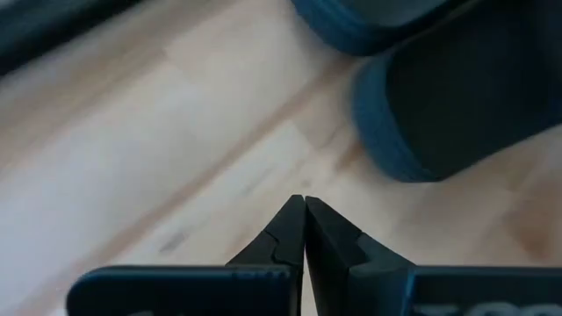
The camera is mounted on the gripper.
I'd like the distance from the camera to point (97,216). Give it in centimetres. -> The camera is 13 cm from point (97,216).
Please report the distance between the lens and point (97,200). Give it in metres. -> 0.13 m or so.
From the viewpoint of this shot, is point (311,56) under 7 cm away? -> No.
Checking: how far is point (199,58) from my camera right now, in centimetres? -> About 15 cm from the camera.
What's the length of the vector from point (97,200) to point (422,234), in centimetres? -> roughly 18 cm
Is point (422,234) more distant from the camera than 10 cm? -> Yes.
